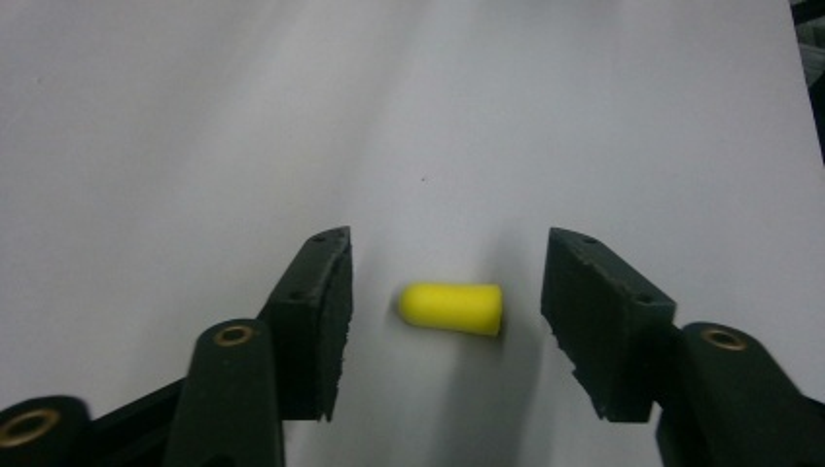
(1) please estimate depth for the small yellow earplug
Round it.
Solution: Somewhere near 10 centimetres.
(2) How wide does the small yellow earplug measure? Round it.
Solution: Just about 1 centimetre.
